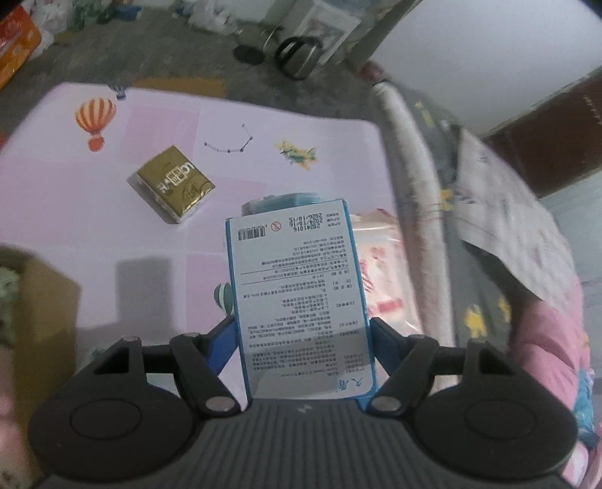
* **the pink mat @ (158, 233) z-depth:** 266 mm
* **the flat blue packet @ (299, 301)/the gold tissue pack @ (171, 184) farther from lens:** the gold tissue pack
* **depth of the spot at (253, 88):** 974 mm
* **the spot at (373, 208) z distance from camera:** 405 mm
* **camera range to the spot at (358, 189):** 405 mm
